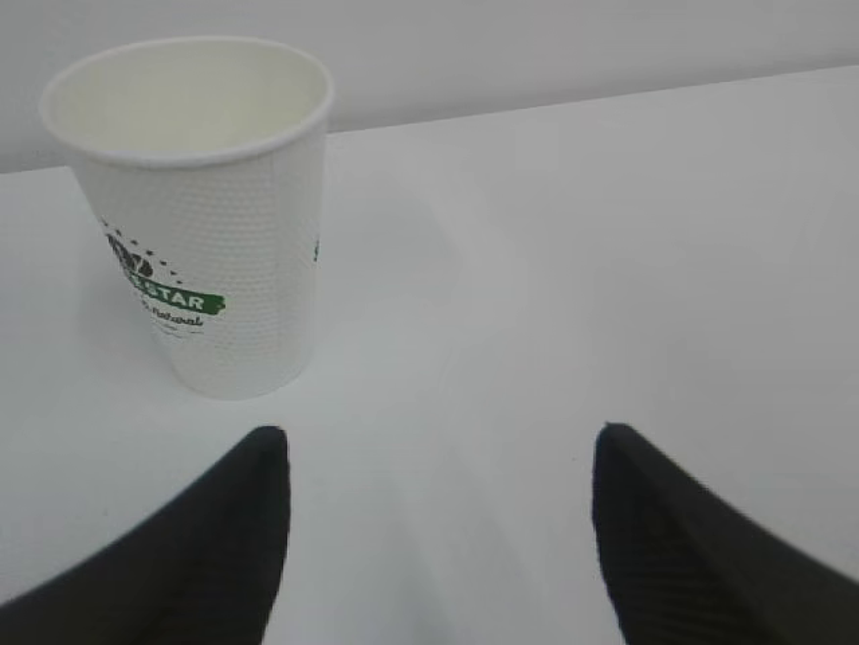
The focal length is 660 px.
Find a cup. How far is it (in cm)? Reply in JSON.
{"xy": [203, 215], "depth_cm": 19.3}
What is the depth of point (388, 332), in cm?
29.9
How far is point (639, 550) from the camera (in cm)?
9.5
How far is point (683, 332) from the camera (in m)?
0.308
